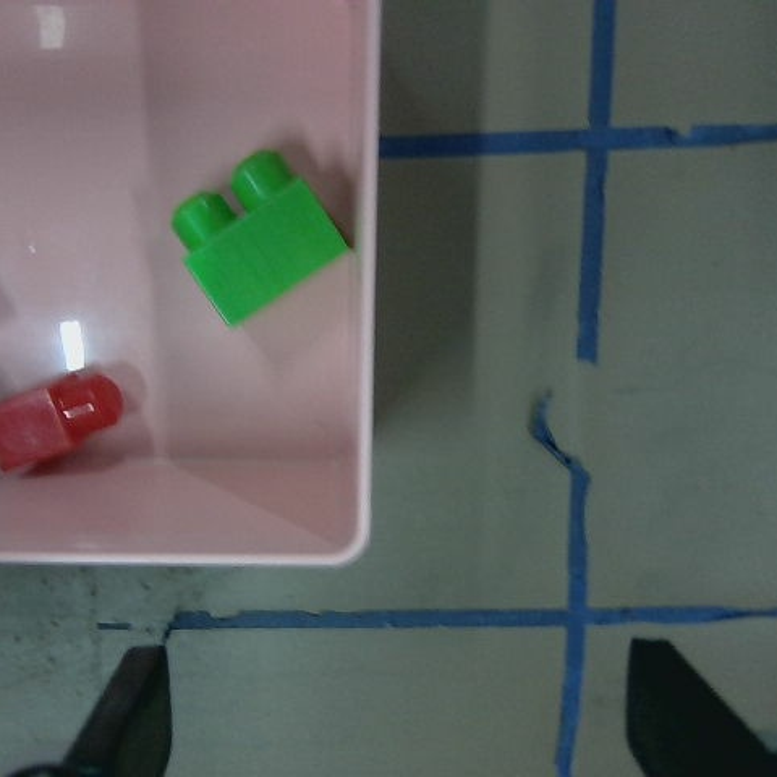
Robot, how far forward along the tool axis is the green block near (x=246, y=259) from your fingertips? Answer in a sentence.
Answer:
The axial distance from the jaws to the green block near (x=246, y=259) is 0.176 m.
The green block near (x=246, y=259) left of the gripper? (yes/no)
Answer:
yes
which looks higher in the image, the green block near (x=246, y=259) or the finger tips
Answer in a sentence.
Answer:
The green block near (x=246, y=259) is higher in the image.
